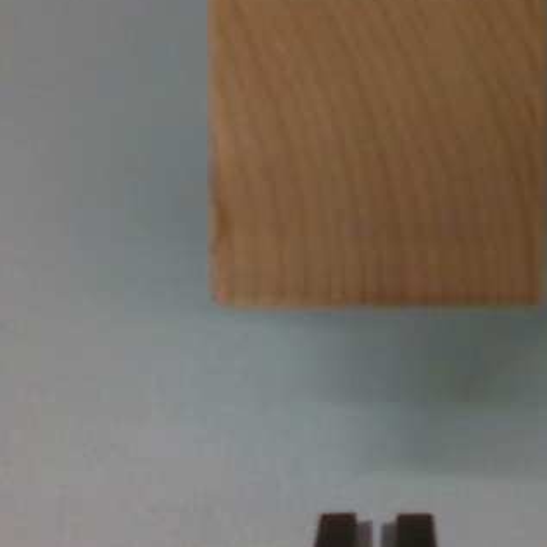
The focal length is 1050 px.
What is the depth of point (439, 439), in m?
0.18
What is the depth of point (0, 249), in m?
0.18
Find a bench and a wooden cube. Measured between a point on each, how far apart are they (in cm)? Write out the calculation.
Bench: at (12, 199), depth ~ 18.2 cm
Wooden cube: at (375, 142), depth ~ 13.7 cm
Offset across the image ~ 6.3 cm
Depth offset = 18.2 - 13.7 = 4.5 cm
Straight-line distance = sqrt(offset across the image**2 + depth offset**2) = sqrt(6.3**2 + 4.5**2) = 7.7 cm
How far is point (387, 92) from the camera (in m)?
0.14
